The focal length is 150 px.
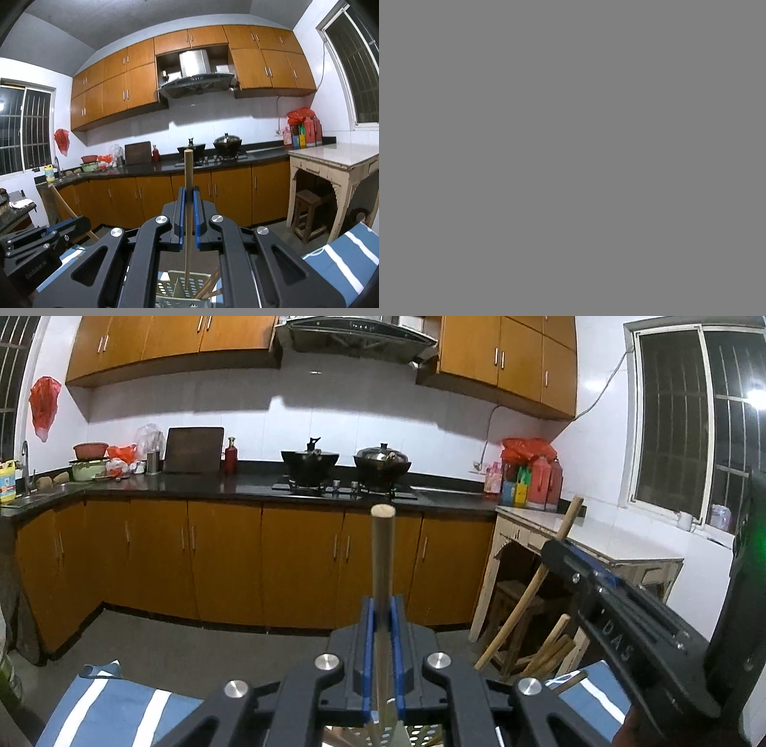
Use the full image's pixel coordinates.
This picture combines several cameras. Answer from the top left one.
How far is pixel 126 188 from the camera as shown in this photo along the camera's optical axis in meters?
1.450

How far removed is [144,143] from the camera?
1945 mm

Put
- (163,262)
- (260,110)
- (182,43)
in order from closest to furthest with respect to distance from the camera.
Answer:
(163,262)
(182,43)
(260,110)

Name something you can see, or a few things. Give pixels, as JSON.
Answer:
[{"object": "pale side table", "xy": [336, 163]}]

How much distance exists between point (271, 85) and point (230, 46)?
668 millimetres

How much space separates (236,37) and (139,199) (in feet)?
7.251

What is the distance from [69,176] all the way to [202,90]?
2.169m

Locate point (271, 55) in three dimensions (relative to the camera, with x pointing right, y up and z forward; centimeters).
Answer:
(99.7, 118.6, 126.1)

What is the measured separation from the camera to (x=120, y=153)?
1984 millimetres

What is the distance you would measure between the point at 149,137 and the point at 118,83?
0.870 meters

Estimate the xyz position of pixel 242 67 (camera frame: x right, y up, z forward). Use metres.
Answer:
(0.589, 0.955, 1.345)

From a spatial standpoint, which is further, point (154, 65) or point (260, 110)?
point (260, 110)

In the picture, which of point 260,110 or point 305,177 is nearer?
point 305,177

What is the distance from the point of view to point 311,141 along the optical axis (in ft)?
4.204

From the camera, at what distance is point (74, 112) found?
5.756 ft

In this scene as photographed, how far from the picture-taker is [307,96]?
145.2cm

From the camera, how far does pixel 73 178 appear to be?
4.566ft

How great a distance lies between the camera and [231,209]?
4.290 feet
